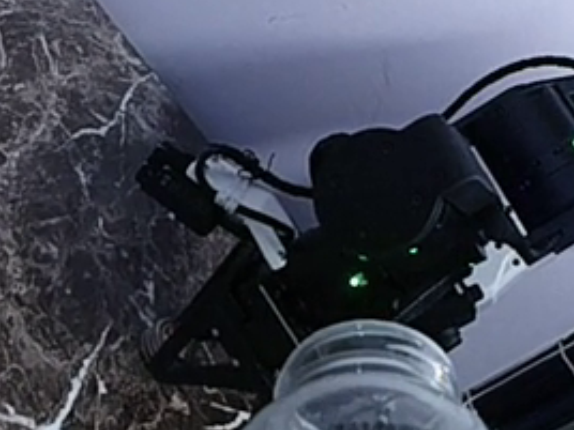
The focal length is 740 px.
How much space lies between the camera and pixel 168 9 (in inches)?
29.13

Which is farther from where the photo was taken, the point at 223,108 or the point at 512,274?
the point at 223,108

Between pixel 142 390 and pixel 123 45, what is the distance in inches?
14.60

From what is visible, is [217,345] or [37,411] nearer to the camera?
[37,411]

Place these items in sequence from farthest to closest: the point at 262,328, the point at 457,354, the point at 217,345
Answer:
the point at 457,354 → the point at 217,345 → the point at 262,328

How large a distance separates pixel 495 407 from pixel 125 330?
556 millimetres

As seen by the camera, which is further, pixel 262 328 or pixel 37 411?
pixel 262 328

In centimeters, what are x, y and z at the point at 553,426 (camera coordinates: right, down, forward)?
(32.5, 25.7, 83.0)

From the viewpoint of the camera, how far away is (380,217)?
0.310 meters

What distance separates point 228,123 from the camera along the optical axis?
2.548 ft

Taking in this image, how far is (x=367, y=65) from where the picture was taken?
73.3cm

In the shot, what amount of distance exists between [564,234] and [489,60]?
39.8cm

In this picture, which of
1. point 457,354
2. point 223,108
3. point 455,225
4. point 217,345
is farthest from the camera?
point 457,354

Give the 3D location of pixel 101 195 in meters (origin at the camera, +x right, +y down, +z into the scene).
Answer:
(-0.127, -0.014, 0.495)

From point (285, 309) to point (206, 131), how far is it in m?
0.434

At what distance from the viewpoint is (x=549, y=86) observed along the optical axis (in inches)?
14.45

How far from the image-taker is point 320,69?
0.741 m

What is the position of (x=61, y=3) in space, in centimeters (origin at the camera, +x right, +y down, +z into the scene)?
(-19.8, -18.6, 60.6)

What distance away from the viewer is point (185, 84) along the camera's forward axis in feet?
2.514

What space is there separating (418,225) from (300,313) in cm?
10.9

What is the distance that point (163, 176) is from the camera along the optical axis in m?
0.394

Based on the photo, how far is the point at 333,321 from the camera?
0.391m

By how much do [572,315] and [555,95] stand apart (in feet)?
1.617
